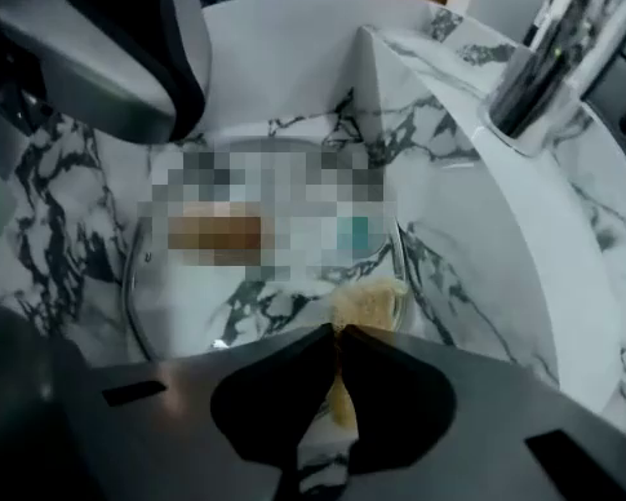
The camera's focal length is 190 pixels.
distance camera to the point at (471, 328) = 9.6 cm.
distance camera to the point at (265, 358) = 7.0 cm.
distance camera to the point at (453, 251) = 10.5 cm.
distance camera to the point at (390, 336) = 9.0 cm.
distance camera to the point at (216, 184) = 22.8 cm.
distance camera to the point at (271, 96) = 22.4 cm.
